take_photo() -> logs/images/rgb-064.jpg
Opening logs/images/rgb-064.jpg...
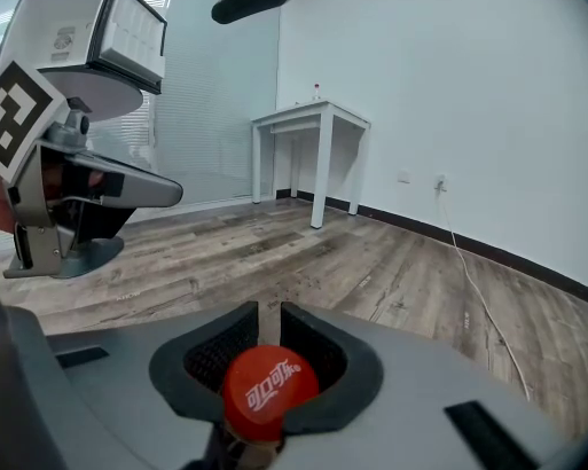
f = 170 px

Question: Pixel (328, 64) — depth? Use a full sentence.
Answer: Looking through the camera, pixel (328, 64) is about 1118 mm away.

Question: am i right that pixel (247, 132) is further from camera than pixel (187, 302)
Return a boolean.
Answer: True

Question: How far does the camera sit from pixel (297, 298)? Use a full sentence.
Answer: The camera is separated from pixel (297, 298) by 537 mm.

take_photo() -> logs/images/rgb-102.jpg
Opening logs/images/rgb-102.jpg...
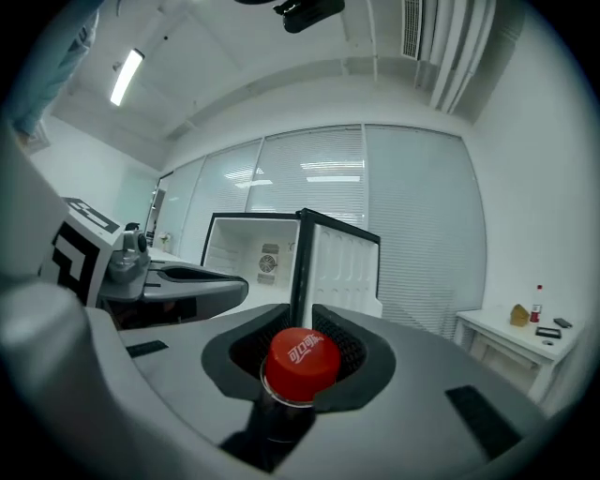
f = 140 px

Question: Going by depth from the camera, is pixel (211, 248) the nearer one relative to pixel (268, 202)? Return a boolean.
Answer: True

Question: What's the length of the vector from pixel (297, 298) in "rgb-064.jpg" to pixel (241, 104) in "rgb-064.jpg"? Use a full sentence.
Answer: The real-world distance between pixel (297, 298) in "rgb-064.jpg" and pixel (241, 104) in "rgb-064.jpg" is approximately 1490 mm.

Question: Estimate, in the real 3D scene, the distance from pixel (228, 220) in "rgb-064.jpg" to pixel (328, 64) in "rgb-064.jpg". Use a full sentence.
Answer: distance from pixel (228, 220) in "rgb-064.jpg" to pixel (328, 64) in "rgb-064.jpg" is roughly 1603 mm

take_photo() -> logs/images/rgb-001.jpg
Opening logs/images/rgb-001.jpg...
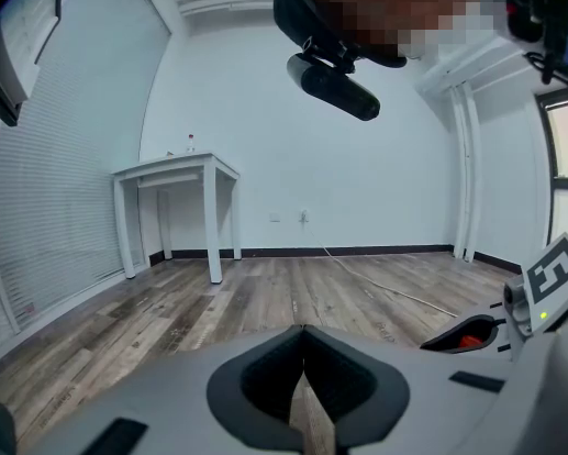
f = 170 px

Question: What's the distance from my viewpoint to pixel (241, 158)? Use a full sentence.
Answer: The distance from the camera to pixel (241, 158) is 1396 mm.

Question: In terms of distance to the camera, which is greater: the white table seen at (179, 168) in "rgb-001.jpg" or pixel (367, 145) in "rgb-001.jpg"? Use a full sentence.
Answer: Ranking the white table seen at (179, 168) in "rgb-001.jpg" and pixel (367, 145) in "rgb-001.jpg" by depth, the farther comes out as pixel (367, 145) in "rgb-001.jpg".

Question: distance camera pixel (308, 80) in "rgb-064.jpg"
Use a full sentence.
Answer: The camera sees pixel (308, 80) in "rgb-064.jpg" at a depth of 1294 mm.

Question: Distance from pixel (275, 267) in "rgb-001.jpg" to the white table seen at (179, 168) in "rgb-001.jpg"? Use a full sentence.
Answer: The segment joining the white table seen at (179, 168) in "rgb-001.jpg" and pixel (275, 267) in "rgb-001.jpg" has a length of 910 mm.

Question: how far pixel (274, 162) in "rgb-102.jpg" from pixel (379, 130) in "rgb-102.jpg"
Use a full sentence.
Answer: Taking depth into account, pixel (274, 162) in "rgb-102.jpg" and pixel (379, 130) in "rgb-102.jpg" are 1075 mm apart.

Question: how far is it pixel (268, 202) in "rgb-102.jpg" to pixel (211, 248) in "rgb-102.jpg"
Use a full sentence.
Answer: In the real scene, pixel (268, 202) in "rgb-102.jpg" and pixel (211, 248) in "rgb-102.jpg" are separated by 816 mm, point to point.

